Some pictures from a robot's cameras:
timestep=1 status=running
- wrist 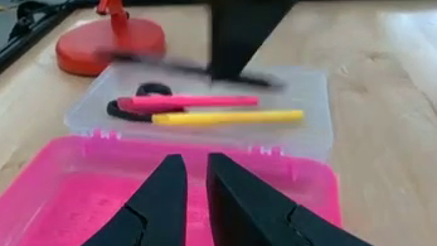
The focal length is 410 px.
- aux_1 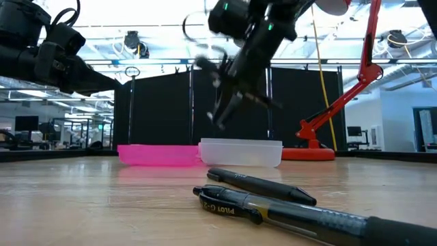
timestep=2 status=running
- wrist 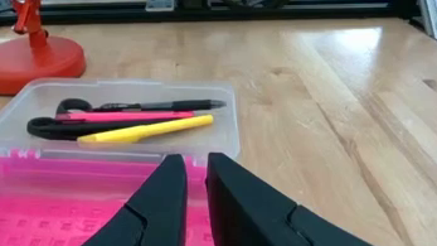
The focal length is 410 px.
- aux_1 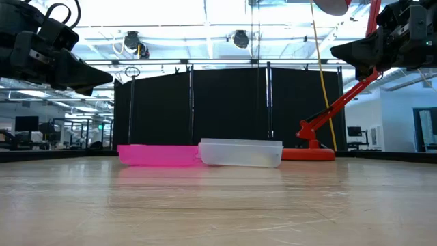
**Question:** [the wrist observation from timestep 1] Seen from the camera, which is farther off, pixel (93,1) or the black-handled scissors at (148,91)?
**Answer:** I'd go with pixel (93,1).

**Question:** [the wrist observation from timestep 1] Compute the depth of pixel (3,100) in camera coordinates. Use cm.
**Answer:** I'd say 45.8cm.

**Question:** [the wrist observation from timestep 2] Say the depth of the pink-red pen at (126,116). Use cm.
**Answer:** Somewhere near 40.3cm.

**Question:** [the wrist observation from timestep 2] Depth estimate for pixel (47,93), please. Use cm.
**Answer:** The depth is 43.3cm.

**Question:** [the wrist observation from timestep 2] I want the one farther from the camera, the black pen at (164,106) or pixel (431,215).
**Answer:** The black pen at (164,106).

